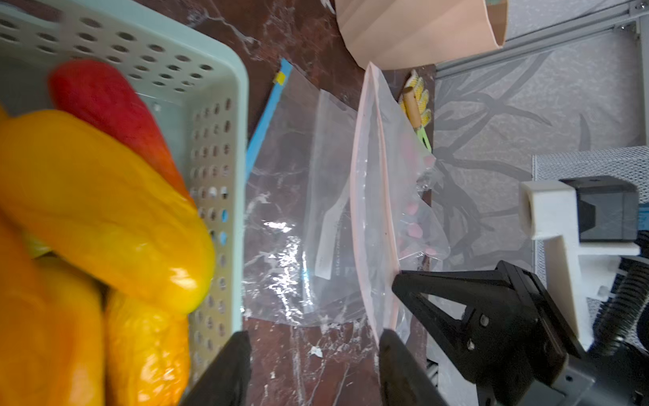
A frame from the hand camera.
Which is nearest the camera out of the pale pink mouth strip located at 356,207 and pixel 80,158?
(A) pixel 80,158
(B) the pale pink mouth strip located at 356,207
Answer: (A)
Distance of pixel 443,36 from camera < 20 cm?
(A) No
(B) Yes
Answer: (A)
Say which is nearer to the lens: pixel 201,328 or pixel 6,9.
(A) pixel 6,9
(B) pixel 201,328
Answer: (A)
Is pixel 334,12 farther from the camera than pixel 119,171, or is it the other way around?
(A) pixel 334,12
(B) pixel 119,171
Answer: (A)
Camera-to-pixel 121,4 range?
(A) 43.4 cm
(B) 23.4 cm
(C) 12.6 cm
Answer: (C)
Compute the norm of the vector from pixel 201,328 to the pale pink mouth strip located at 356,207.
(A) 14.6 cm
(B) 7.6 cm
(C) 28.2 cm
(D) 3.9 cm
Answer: (A)
